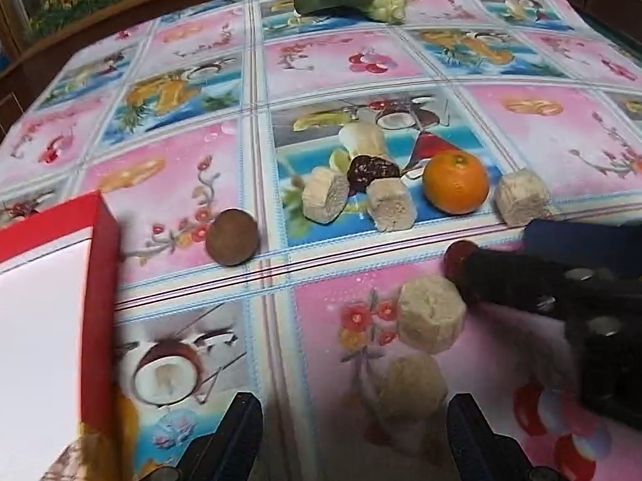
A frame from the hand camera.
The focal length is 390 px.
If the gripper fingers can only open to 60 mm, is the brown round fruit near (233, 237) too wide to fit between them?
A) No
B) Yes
A
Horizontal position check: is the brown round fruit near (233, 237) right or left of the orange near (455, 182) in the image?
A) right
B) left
B
